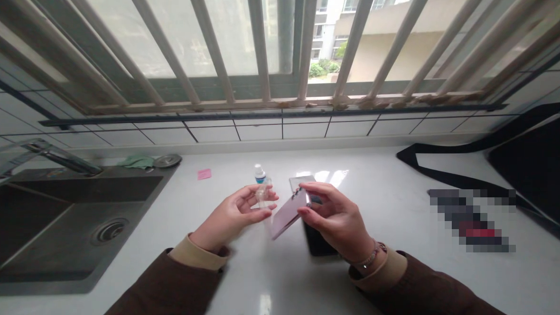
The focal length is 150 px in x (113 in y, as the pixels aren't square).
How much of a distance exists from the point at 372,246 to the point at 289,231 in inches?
6.45

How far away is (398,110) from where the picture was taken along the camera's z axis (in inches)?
18.35

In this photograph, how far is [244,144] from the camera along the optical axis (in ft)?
1.790

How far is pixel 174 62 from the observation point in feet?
1.190

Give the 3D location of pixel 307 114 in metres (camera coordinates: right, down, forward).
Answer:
(0.082, -0.171, 0.461)

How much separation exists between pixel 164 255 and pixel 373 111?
644mm

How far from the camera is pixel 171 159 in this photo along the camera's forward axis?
0.530 m

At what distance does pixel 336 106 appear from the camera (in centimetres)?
44.2

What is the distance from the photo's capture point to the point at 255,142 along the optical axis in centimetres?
54.4

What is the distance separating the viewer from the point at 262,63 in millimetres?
363

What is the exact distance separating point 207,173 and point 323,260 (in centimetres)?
42.5

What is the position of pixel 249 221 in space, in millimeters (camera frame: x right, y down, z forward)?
(-47, 132, 227)

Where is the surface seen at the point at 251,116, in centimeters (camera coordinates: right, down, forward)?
(-8.5, -16.2, 45.7)

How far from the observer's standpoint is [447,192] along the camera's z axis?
39.5 cm

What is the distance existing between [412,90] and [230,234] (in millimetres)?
636

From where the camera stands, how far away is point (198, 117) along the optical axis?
1.500ft

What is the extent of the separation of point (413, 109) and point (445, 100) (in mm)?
78
